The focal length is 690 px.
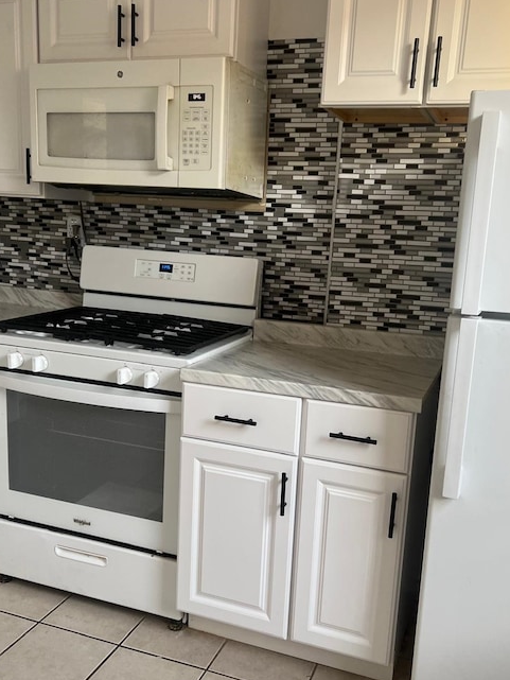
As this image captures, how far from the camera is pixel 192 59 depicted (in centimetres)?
216

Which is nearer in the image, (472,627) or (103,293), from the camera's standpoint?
(472,627)

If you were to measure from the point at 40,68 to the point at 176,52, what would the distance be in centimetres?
48

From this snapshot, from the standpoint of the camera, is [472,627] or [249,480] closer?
[472,627]

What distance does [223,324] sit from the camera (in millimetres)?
2475

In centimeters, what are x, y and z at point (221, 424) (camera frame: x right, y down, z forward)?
(-10, 24, 193)

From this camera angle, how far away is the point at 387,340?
2.33 metres

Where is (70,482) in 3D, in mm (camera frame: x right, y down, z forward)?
(-597, 460, 2221)

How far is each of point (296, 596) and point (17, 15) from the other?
2.15 meters

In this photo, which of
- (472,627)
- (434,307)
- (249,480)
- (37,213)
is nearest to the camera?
(472,627)

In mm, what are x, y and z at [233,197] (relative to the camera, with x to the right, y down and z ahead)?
(-76, -509, 2494)

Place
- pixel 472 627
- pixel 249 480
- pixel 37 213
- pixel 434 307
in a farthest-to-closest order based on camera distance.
pixel 37 213 → pixel 434 307 → pixel 249 480 → pixel 472 627

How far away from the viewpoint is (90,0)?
7.65 feet

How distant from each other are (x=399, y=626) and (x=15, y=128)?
212 cm

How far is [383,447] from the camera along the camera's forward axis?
177 cm

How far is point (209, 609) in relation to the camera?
204 cm

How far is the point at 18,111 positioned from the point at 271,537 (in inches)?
68.7

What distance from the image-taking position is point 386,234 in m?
2.35

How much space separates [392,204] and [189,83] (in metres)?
0.76

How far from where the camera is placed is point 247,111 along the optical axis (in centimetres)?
231

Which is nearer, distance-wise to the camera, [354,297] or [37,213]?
[354,297]

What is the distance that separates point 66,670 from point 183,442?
74 centimetres

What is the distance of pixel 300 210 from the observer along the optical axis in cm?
246
